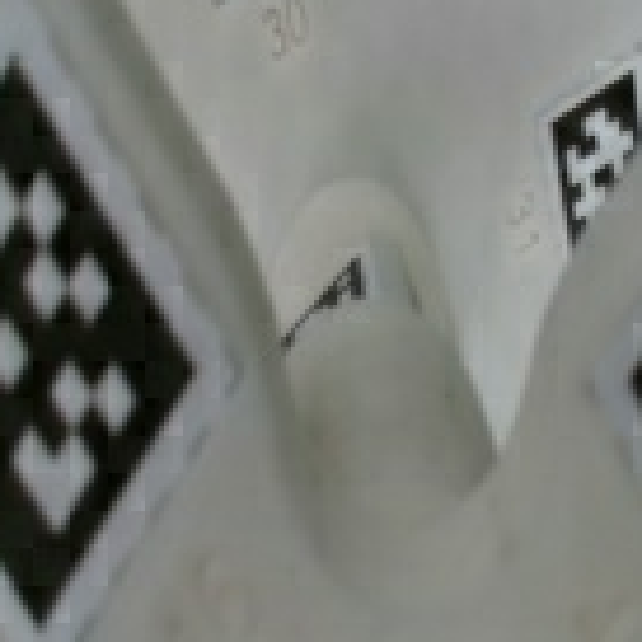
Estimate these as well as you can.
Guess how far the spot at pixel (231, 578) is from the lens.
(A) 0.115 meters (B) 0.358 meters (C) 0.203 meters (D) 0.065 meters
(D) 0.065 meters
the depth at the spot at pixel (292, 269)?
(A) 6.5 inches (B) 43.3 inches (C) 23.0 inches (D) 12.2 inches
(A) 6.5 inches
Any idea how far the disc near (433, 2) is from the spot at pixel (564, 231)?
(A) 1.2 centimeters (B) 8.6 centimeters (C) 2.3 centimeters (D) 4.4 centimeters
(D) 4.4 centimeters
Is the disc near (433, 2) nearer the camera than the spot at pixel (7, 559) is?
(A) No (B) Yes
(A) No
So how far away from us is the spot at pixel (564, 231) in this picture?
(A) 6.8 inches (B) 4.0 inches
(A) 6.8 inches
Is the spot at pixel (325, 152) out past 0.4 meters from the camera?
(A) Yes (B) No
(B) No
